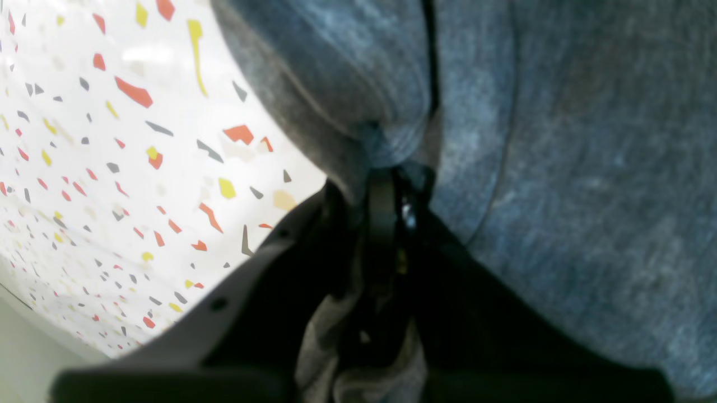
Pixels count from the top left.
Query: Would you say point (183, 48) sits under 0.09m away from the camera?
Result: No
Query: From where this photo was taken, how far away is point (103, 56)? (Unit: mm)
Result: 144mm
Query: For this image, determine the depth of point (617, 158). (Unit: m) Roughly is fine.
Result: 0.09m
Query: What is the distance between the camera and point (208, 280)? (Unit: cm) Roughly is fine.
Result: 22cm
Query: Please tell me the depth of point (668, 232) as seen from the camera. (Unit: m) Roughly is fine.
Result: 0.10m
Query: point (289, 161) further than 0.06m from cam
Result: Yes
